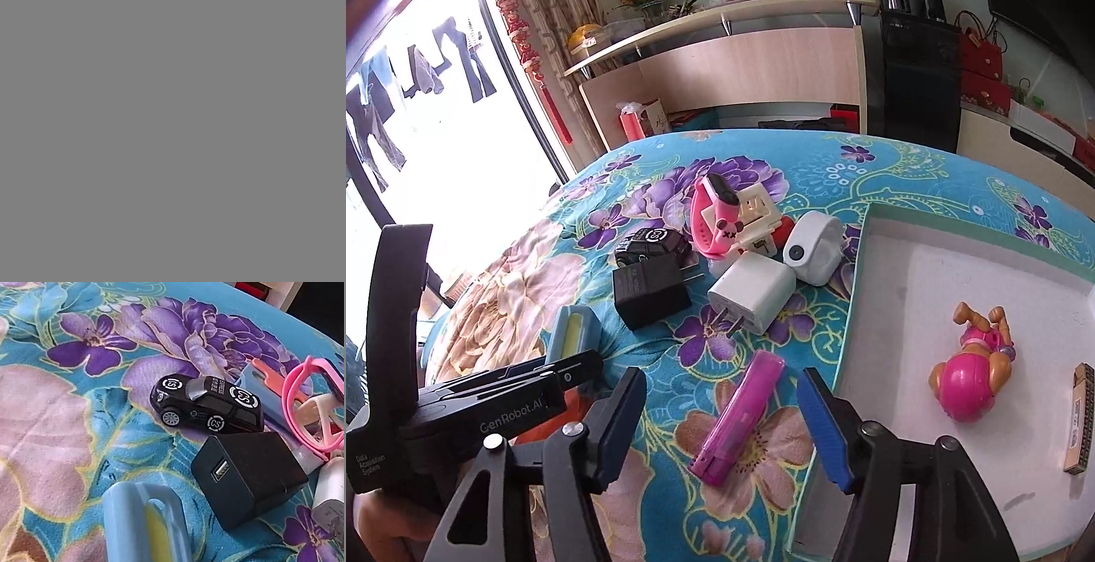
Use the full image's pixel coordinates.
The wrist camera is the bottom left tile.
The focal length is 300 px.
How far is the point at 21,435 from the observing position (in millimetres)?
145

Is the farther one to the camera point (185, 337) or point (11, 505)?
point (185, 337)

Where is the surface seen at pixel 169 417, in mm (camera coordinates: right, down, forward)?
(-1, -3, 179)

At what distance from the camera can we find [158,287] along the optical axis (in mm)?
328

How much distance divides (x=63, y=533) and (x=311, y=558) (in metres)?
0.135

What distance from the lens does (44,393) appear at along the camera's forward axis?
169mm

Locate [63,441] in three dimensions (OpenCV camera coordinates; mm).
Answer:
(-57, 8, 150)

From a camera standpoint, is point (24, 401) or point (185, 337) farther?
point (185, 337)

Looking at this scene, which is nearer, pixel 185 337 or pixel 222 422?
pixel 222 422

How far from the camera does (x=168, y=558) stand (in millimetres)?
107

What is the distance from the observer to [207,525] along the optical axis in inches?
5.59

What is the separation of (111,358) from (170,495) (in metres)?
0.124

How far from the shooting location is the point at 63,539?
116 mm

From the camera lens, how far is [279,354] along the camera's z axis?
30.0 centimetres

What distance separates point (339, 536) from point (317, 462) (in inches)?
1.97

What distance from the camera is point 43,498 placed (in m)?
0.125

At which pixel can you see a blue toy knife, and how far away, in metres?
[146,545], 0.105 metres

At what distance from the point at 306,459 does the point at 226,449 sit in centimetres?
7.5
